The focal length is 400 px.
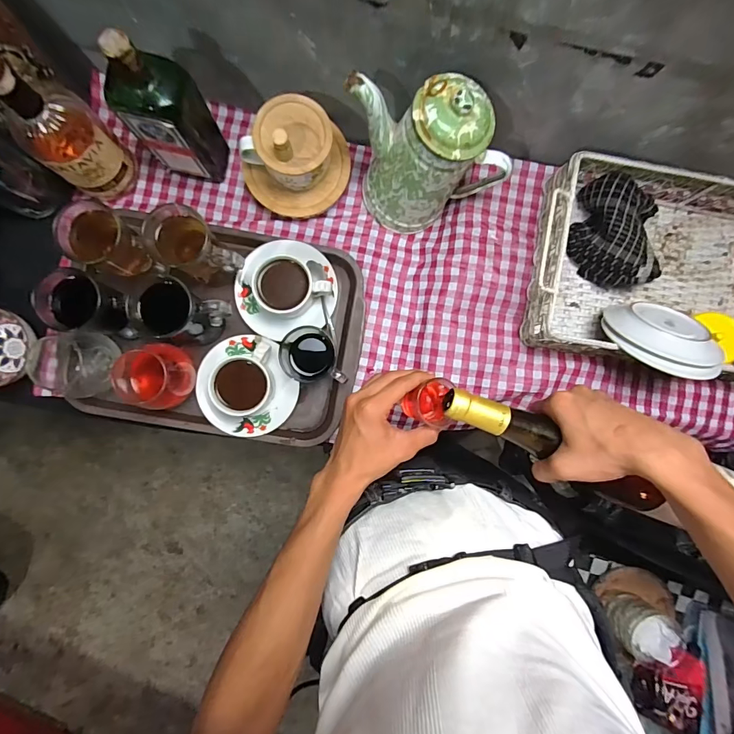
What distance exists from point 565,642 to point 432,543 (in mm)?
129

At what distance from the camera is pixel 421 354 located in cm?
59.6

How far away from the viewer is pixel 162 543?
1249 mm

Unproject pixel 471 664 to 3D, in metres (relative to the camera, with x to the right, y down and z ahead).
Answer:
(0.070, 0.201, 0.267)

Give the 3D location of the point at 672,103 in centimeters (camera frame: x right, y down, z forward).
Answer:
(34.2, -29.5, 44.4)

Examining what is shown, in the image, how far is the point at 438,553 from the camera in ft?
1.250

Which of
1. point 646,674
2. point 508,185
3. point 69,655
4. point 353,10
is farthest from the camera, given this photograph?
point 69,655

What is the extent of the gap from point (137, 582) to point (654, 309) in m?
1.494

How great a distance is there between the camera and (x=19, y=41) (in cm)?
48.1

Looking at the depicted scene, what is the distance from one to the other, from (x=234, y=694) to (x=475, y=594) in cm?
20.5

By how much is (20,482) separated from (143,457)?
387mm

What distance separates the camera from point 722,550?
0.966 ft

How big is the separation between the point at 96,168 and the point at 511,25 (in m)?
0.516

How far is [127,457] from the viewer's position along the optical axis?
48.07 inches

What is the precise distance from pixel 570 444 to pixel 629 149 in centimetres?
43.1

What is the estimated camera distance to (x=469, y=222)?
23.22 inches

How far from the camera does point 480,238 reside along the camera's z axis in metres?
0.590

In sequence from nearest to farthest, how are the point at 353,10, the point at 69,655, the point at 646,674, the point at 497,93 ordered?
the point at 353,10, the point at 497,93, the point at 646,674, the point at 69,655

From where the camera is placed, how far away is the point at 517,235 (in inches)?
23.22

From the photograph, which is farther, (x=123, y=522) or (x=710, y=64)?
(x=123, y=522)

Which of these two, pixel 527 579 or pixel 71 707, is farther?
pixel 71 707

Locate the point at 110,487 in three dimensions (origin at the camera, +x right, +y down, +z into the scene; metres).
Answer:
(-0.788, 0.370, 1.219)

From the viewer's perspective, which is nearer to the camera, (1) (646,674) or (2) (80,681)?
(1) (646,674)
